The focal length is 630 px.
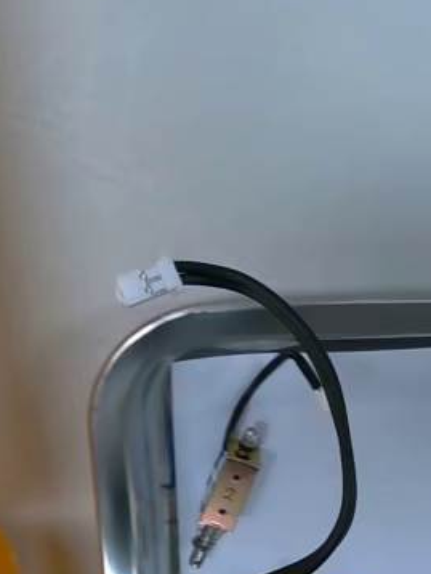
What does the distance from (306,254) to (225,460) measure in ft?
0.257

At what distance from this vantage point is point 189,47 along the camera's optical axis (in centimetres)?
20.5

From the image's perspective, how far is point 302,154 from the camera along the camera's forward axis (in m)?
0.215

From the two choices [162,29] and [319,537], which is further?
[319,537]

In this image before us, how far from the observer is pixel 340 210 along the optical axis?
0.719 ft

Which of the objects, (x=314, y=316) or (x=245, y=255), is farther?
(x=245, y=255)

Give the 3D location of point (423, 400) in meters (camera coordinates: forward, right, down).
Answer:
(0.234, 0.079, 0.043)

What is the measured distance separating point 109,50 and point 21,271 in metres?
0.077

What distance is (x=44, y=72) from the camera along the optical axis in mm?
204

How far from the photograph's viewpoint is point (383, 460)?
23.8cm

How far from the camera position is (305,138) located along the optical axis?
0.214m

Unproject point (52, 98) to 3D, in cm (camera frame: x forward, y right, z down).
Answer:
(20.6, -5.1, -5.9)

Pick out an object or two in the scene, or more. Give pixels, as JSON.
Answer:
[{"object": "black cable", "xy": [346, 456]}]

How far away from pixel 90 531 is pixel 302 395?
3.84 inches

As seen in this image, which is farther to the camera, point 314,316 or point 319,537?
point 319,537

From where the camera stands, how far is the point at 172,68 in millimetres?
206

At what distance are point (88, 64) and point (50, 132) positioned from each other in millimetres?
24

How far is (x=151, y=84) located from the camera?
207 millimetres
